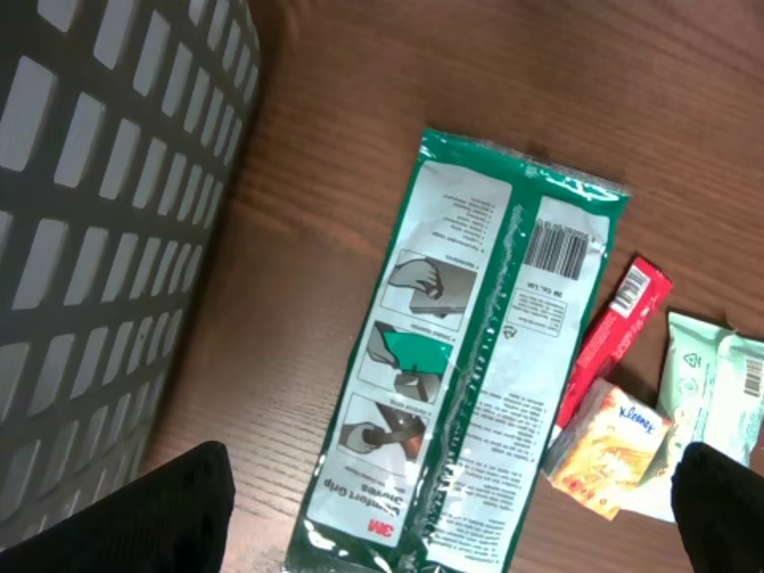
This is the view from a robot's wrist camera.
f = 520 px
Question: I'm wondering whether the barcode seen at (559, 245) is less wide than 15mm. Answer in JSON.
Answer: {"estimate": false}

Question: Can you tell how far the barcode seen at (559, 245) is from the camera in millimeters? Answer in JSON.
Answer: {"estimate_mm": 328}

